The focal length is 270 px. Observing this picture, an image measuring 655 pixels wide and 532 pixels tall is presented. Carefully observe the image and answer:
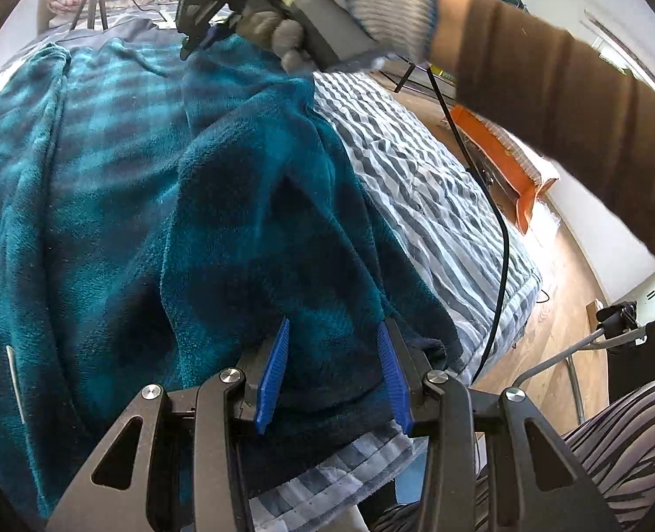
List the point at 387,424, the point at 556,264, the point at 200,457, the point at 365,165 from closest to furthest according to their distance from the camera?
the point at 200,457
the point at 387,424
the point at 365,165
the point at 556,264

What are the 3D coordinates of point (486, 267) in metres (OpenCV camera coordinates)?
(0.161, 0.002, 0.242)

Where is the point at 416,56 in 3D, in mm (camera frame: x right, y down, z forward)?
(44, -104, 100)

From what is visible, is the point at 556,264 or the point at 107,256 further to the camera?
the point at 556,264

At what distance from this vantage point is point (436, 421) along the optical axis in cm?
6.2

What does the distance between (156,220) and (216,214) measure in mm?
48

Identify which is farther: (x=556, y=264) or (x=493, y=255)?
(x=556, y=264)

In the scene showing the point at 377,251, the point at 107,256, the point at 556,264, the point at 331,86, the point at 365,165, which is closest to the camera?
the point at 107,256

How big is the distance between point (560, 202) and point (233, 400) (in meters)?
3.12

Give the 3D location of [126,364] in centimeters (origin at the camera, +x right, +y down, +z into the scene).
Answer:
(-8.7, 4.3, 8.7)

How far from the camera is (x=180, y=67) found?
0.693 feet

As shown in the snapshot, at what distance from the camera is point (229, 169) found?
0.11 m

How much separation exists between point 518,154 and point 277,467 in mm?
1874

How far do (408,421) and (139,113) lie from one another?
26.4 cm

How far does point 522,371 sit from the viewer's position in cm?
71.0

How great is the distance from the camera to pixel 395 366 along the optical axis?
0.09 meters

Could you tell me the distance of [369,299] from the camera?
14.3 cm

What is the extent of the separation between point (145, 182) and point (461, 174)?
376mm

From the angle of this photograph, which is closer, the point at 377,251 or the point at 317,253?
the point at 317,253

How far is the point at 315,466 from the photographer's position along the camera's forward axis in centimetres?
10.3

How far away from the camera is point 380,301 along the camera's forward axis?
148 millimetres

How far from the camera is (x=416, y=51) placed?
0.312ft

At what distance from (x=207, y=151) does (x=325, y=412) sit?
12.9 centimetres
